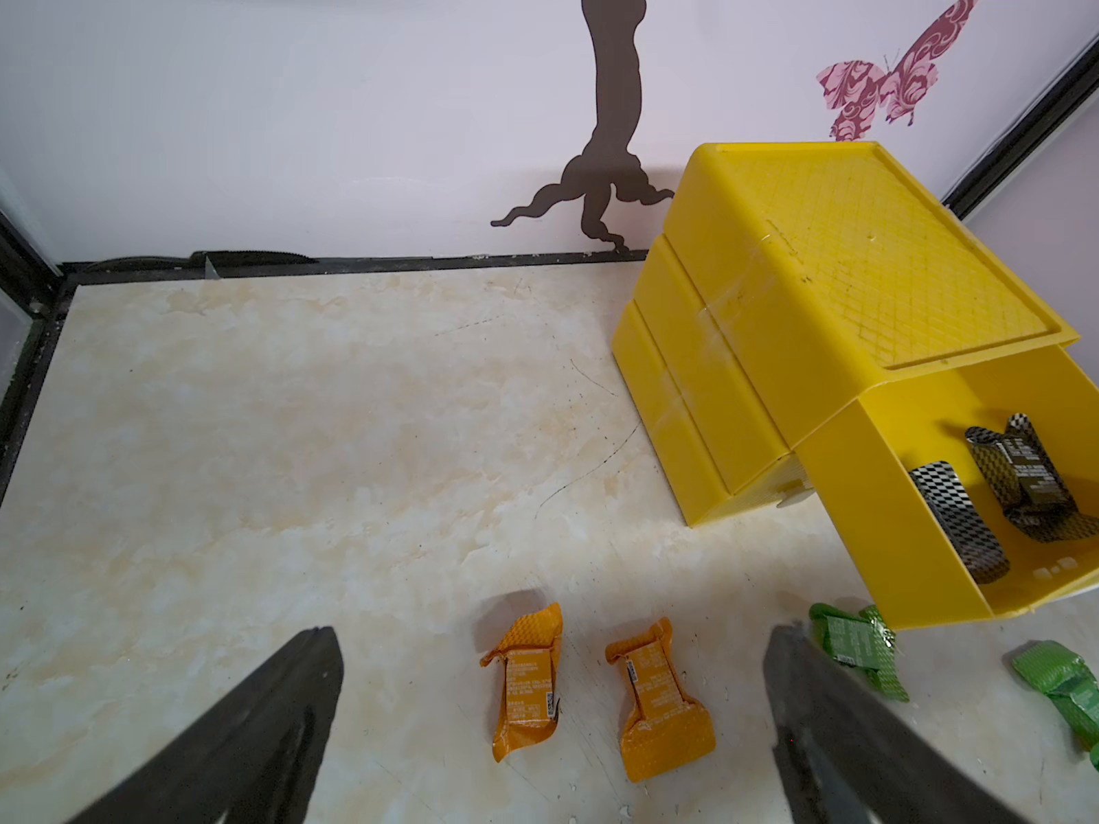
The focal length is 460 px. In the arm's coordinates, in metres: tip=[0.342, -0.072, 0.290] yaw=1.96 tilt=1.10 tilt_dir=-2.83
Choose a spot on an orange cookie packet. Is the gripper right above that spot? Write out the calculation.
Orange cookie packet: pixel (667, 739)
Spot straight below the gripper: (479, 720)
Error right in the picture: about 0.133 m
Error up in the picture: about -0.010 m
Picture right, in the arm's axes = (cos(yaw), sin(yaw)) = (cos(1.96), sin(1.96)) = (-0.379, 0.925)
Picture up, in the arm's axes = (-sin(yaw), cos(yaw)) = (-0.925, -0.379)
Move = error right * picture right + error up * picture up = 0.133 * (-0.379, 0.925) + (-0.010) * (-0.925, -0.379) = (-0.041, 0.127) m
Target = tip + move = (0.342, -0.072) + (-0.041, 0.127) = (0.301, 0.055) m
Length of the move = sqrt((-0.041)^2 + 0.127^2) = 0.133 m
Lined up (within 0.02 m)? 0.133 >= 0.02, so no
